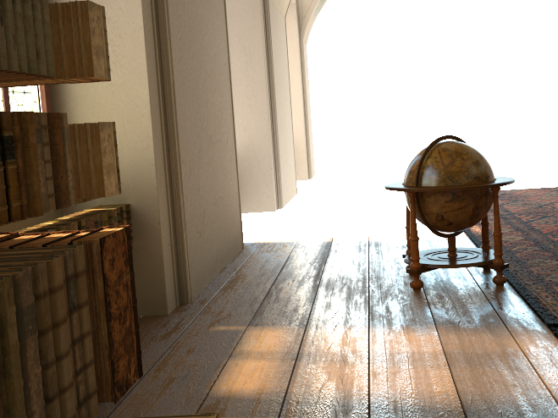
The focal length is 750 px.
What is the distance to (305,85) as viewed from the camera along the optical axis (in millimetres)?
22537

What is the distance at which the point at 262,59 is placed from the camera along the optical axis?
14.4m

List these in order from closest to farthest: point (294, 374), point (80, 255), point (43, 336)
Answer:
point (43, 336) → point (80, 255) → point (294, 374)

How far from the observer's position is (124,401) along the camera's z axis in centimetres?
474

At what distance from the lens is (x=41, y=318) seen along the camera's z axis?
2199 mm

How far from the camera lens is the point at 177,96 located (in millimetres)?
7294

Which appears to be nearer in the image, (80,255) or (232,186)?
(80,255)

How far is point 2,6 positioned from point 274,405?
2.95 metres

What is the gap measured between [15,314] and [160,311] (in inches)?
193

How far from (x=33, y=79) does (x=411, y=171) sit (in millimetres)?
4992

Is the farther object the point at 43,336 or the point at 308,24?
the point at 308,24

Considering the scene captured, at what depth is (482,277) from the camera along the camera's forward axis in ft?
24.2

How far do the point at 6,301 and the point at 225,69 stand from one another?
8108 millimetres

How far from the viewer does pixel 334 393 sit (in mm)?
4561

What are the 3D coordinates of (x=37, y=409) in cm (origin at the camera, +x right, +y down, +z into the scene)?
(-66, 55, 215)

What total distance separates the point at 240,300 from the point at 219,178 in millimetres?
2249

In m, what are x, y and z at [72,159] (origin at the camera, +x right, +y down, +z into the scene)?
(-0.72, -0.17, 2.68)

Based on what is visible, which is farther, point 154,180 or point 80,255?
point 154,180

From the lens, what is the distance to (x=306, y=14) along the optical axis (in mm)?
22138

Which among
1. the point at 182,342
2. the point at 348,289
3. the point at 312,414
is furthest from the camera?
the point at 348,289

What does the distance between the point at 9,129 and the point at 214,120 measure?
22.8 feet

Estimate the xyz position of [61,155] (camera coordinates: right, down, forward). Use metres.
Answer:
(-0.68, -0.17, 2.40)

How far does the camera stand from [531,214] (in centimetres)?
1145
